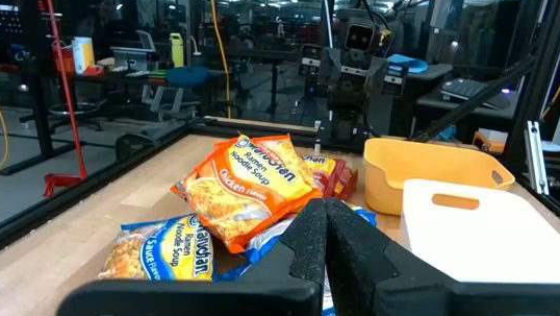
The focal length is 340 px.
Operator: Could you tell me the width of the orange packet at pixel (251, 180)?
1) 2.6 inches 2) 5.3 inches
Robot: 2) 5.3 inches
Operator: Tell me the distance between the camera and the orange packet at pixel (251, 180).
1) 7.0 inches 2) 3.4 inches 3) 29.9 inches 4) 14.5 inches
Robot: 4) 14.5 inches
